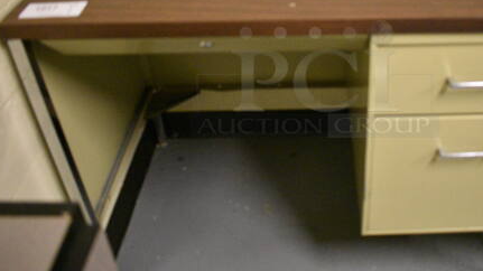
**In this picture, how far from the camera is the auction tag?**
Maybe 1.27 m.

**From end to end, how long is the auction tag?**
Around 0.12 m, longest side.

